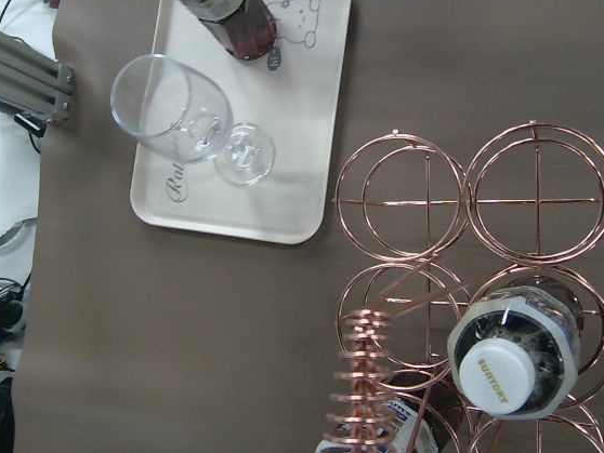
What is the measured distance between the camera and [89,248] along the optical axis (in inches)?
23.16

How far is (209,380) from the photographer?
54.6 centimetres

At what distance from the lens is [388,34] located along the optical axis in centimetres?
52.8

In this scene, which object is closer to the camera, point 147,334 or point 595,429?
point 595,429

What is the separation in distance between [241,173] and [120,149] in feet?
0.497

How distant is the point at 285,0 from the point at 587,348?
0.474 m

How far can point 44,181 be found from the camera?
605 mm

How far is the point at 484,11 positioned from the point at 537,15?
0.170 ft

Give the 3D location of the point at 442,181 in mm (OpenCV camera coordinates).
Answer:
(142, -46, 507)

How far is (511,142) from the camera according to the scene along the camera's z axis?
0.494 metres

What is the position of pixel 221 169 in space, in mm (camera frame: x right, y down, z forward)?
(-88, -63, 556)

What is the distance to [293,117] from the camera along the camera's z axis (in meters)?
0.544

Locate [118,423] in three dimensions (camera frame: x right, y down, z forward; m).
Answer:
(-0.202, 0.218, 0.566)

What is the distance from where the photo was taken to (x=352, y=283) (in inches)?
20.39

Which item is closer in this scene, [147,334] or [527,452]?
[527,452]

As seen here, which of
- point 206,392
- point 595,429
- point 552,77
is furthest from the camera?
point 206,392

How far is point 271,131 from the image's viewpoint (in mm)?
548

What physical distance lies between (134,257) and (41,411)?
8.17 inches

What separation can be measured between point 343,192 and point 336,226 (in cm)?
3.6

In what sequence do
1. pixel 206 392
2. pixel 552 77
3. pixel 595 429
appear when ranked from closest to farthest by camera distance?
1. pixel 595 429
2. pixel 552 77
3. pixel 206 392

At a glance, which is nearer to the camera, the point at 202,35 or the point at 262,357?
the point at 262,357

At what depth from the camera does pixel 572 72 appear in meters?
0.484

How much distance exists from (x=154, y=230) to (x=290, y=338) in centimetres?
19.6
